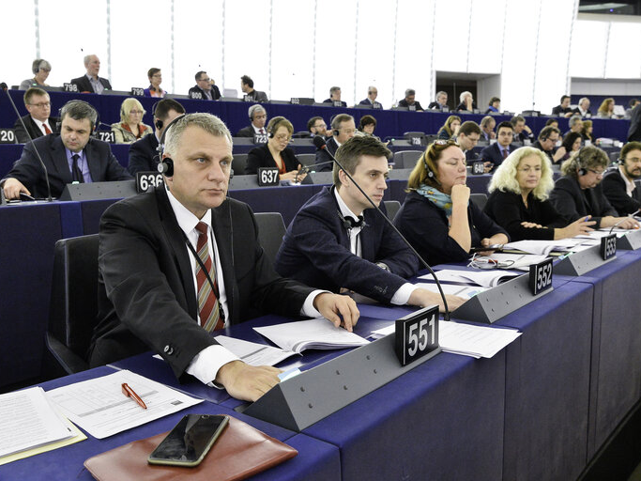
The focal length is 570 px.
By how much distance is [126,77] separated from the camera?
9.99 meters

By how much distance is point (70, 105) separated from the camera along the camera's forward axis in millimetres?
3355

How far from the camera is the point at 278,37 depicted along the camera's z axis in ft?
38.0

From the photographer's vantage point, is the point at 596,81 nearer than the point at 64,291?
No

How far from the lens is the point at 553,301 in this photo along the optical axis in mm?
1428

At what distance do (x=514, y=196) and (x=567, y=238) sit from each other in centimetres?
43

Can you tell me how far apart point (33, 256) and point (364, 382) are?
1.92 m

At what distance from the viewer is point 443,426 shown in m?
0.93

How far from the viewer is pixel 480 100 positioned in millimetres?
15836

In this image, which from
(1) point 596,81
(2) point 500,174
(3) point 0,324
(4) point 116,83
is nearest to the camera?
(3) point 0,324

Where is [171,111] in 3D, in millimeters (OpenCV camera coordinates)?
(-1010, -875, 3897)

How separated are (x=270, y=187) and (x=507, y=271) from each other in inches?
85.5

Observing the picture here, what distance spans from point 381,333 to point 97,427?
609 mm

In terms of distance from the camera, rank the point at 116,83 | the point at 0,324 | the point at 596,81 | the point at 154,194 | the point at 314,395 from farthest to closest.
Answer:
the point at 596,81 > the point at 116,83 > the point at 0,324 > the point at 154,194 > the point at 314,395

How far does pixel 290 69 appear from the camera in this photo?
11849mm

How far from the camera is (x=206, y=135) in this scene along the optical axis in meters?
1.44

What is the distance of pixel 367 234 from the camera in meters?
2.10

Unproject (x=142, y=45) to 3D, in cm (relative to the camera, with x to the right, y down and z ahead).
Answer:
(-311, -340, 1006)

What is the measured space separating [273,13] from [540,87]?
8.07 meters

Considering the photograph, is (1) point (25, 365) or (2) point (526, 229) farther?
(2) point (526, 229)

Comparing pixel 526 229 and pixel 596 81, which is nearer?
pixel 526 229

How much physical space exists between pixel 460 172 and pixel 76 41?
8.71m

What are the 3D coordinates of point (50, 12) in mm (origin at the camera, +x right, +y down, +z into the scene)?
(-4209, -3549, 9028)
